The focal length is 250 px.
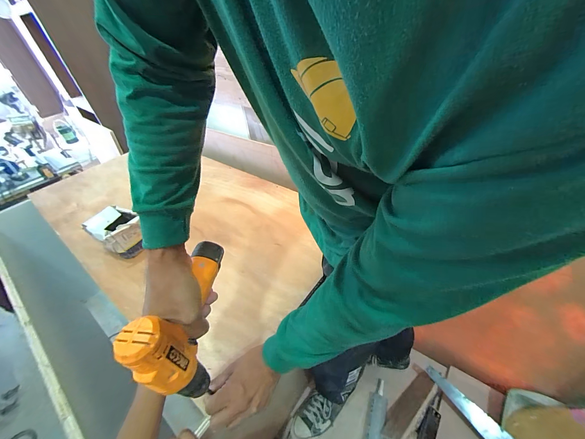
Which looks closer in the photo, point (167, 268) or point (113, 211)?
point (167, 268)

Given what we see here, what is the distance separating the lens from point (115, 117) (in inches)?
59.76

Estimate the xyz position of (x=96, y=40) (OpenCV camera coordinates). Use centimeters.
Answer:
(-105.5, -96.4, 133.2)

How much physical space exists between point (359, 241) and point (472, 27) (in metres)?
0.237

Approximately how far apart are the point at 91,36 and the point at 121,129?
471mm

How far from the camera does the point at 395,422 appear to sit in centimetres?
83.0

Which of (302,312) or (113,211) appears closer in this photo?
(302,312)

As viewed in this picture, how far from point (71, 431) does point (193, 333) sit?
36.4cm

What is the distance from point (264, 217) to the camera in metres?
0.828

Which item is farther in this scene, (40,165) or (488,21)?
(40,165)

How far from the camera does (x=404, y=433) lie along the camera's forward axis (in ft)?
2.586

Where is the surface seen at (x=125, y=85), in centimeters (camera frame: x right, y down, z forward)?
(-18.6, -15.0, 27.7)

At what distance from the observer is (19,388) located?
156.2 cm

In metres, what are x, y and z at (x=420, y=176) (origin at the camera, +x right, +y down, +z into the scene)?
(0.073, -0.025, 0.142)

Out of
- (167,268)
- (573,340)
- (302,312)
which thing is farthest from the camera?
(573,340)

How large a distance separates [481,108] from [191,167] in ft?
1.033

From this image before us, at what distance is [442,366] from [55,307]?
163.1 centimetres

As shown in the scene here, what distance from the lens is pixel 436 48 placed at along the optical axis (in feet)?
0.334

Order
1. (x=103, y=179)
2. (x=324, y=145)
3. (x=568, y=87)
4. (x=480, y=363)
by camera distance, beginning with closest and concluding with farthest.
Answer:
(x=568, y=87)
(x=324, y=145)
(x=480, y=363)
(x=103, y=179)

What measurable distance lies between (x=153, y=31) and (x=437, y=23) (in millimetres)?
281

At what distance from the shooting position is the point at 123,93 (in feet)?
0.924

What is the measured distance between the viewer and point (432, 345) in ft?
3.041

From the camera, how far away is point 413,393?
89.5 cm
